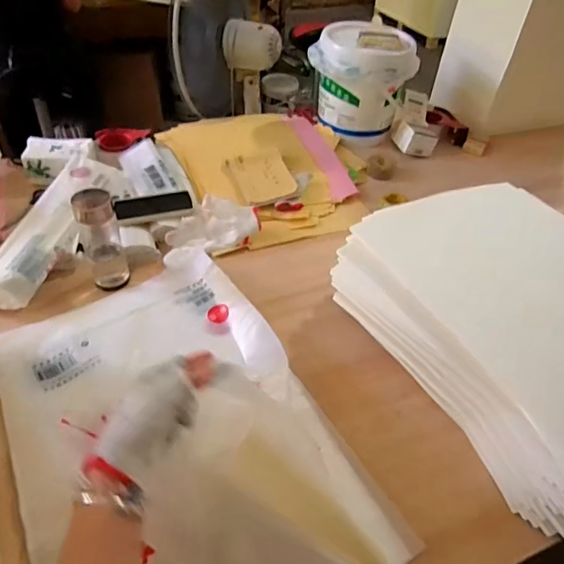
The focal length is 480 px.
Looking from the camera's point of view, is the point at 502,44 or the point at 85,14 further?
the point at 85,14

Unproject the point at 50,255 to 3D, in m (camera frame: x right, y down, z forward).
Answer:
(-0.417, -0.049, 0.855)

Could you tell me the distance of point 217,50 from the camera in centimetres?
136.7

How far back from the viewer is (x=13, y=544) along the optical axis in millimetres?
566

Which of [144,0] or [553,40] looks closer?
[553,40]

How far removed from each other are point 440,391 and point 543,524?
0.203 meters

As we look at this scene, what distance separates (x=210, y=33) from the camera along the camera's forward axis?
133.8cm

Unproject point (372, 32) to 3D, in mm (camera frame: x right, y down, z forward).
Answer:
(233, -645, 1226)

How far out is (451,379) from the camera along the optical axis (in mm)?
681

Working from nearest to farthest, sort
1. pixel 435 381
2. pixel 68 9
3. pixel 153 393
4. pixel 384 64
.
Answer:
pixel 153 393 → pixel 435 381 → pixel 384 64 → pixel 68 9

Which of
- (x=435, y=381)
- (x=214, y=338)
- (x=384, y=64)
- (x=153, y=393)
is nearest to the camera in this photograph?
(x=153, y=393)

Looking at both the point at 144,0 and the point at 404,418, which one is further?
the point at 144,0

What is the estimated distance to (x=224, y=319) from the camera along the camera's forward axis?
2.715 feet

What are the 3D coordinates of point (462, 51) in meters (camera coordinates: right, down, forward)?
(0.531, -0.679, 1.398)

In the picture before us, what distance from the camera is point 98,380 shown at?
0.727 metres

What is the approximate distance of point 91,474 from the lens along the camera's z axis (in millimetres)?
391

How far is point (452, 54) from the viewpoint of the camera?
142.9 cm

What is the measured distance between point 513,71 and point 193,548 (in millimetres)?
1394

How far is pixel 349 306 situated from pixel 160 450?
467 millimetres

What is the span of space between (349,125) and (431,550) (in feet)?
3.347

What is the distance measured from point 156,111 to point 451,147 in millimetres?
1876

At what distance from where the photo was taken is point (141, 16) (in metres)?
2.236

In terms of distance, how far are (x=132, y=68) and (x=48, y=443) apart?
221.5 cm
